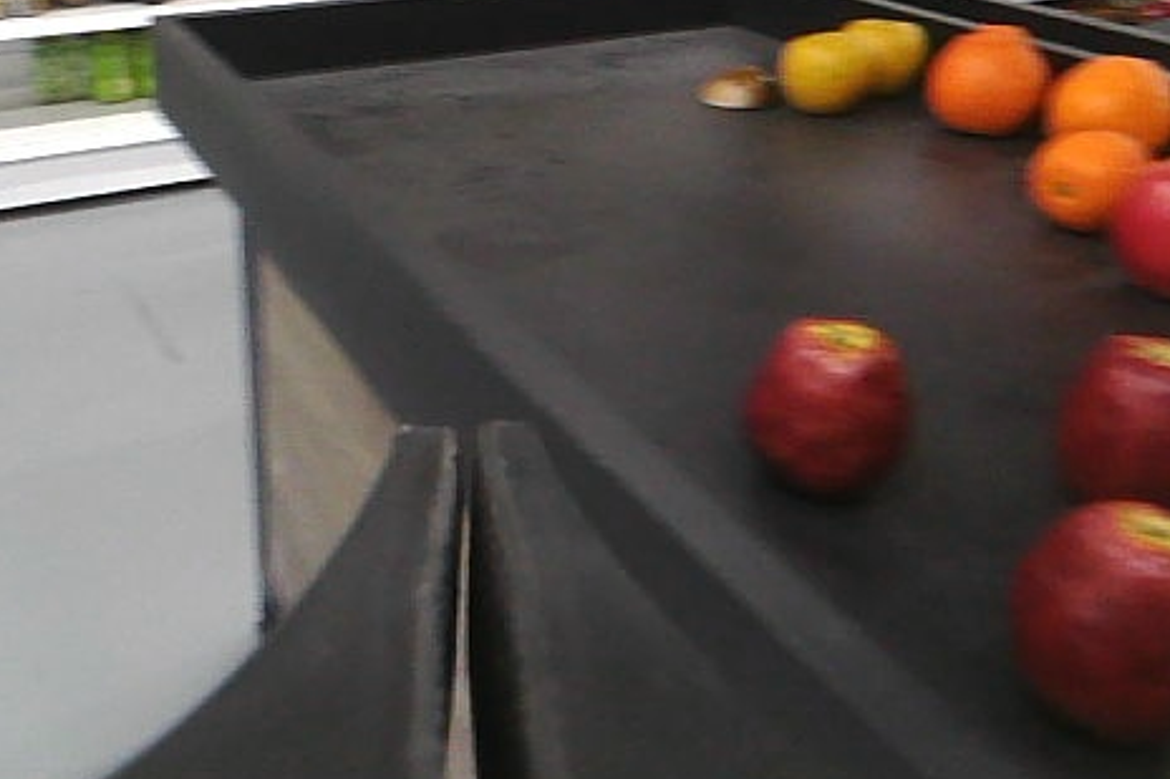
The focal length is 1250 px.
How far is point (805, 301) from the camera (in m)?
0.795
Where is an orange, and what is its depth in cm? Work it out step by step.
Location: (1083, 170)
Edges: (1050, 216), (1108, 131)
Size in the image = sqrt((1108 - 1050)^2 + (216 - 131)^2) = 103 px
Real size ≈ 7.1 cm
Distance from the camera = focal length * real size / size in the image = 1250 * 7.1 / 103 = 86.2 cm
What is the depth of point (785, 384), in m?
0.568
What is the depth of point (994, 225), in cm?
91.7
